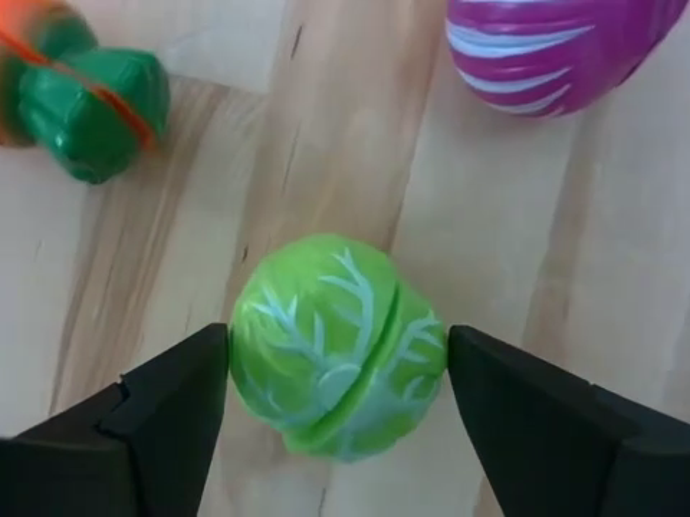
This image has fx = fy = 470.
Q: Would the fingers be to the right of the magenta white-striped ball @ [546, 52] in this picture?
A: no
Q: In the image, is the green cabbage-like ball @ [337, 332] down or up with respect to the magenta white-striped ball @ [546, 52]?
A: down
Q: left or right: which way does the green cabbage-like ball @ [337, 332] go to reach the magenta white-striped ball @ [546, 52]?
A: right
